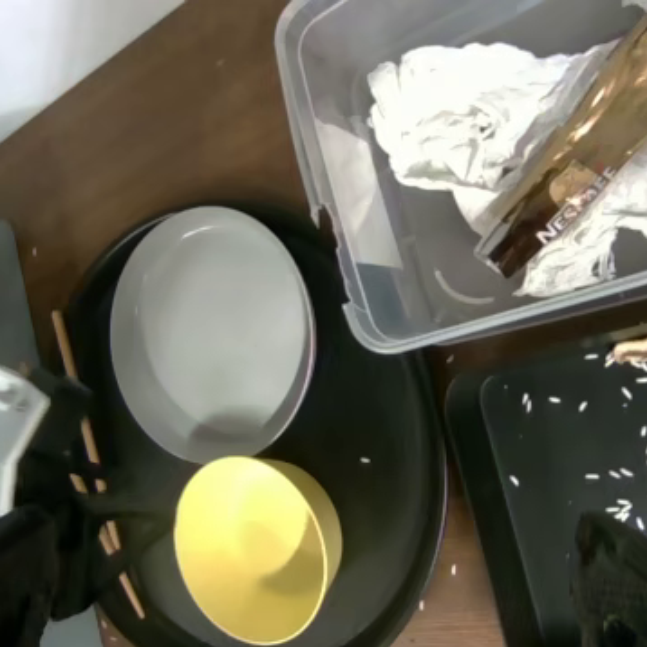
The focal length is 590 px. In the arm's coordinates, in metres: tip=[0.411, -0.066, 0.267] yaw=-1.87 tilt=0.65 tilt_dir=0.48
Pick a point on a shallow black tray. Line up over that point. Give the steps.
Shallow black tray: pixel (369, 416)
Spot straight below the gripper: (537, 395)
Gap right in the picture: about -0.104 m
Gap up in the picture: about -0.019 m
Picture right, in the arm's axes = (cos(yaw), sin(yaw)) = (cos(-1.87), sin(-1.87)) = (-0.295, -0.956)
Picture up, in the arm's axes = (-sin(yaw), cos(yaw)) = (0.956, -0.295)
Move = gap right * picture right + gap up * picture up = -0.104 * (-0.295, -0.956) + (-0.019) * (0.956, -0.295) = (0.013, 0.105) m
New position = tip + move = (0.411, -0.066) + (0.013, 0.105) = (0.424, 0.039) m
Distance to move = sqrt(0.013^2 + 0.105^2) = 0.106 m
Lined up already (within 0.02 m)? 0.106 >= 0.02, so no
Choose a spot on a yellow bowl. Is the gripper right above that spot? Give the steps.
Yellow bowl: pixel (255, 525)
Spot straight below the gripper: (537, 395)
Gap right in the picture: about -0.192 m
Gap up in the picture: about -0.102 m
Picture right, in the arm's axes = (cos(yaw), sin(yaw)) = (cos(-1.87), sin(-1.87)) = (-0.295, -0.956)
Picture up, in the arm's axes = (-sin(yaw), cos(yaw)) = (0.956, -0.295)
Move = gap right * picture right + gap up * picture up = -0.192 * (-0.295, -0.956) + (-0.102) * (0.956, -0.295) = (-0.041, 0.214) m
New position = tip + move = (0.411, -0.066) + (-0.041, 0.214) = (0.370, 0.148) m
Distance to move = sqrt((-0.041)^2 + 0.214^2) = 0.218 m
Lined up (within 0.02 m)? 0.218 >= 0.02, so no
